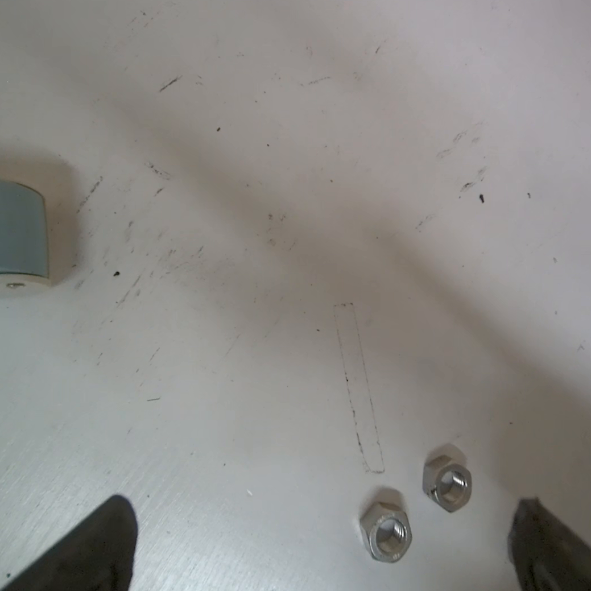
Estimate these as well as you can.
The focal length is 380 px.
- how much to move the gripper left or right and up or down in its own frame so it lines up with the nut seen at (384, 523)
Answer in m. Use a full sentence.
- The gripper should go 0.033 m to the right and 0.102 m down.
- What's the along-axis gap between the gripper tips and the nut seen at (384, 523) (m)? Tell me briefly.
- 0.072 m along the approach axis.
